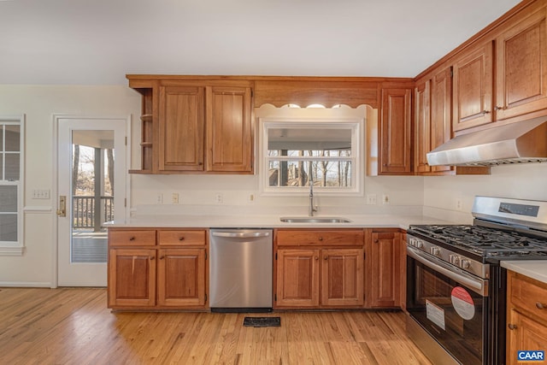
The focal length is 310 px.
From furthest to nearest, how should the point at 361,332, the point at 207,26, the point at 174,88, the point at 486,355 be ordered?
the point at 174,88 → the point at 361,332 → the point at 207,26 → the point at 486,355

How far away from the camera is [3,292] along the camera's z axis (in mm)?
3398

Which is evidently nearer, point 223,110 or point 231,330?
point 231,330

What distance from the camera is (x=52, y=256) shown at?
139 inches

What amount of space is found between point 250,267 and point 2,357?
6.27 feet

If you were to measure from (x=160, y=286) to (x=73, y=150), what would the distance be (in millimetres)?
2005

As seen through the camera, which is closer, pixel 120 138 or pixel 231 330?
pixel 231 330

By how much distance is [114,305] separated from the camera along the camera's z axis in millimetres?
2861

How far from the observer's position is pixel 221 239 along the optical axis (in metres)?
2.84

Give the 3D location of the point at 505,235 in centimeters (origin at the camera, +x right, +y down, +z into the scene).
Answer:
(159, 36, 209)

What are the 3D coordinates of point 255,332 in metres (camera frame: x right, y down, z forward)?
(-0.15, 1.26, 2.55)

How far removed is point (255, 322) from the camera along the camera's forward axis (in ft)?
8.89

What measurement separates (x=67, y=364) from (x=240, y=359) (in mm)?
1200

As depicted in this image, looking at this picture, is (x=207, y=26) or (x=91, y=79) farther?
(x=91, y=79)

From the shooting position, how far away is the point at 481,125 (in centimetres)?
224

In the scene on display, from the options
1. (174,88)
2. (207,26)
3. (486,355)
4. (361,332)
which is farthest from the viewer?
(174,88)

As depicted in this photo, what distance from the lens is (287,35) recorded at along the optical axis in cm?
226

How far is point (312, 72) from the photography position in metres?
3.04

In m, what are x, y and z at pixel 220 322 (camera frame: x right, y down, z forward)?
(-0.47, 1.25, 2.73)

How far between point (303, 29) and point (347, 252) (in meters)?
1.94

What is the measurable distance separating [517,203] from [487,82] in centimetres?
88

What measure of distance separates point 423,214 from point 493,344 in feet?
6.68

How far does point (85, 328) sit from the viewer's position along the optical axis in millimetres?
2623
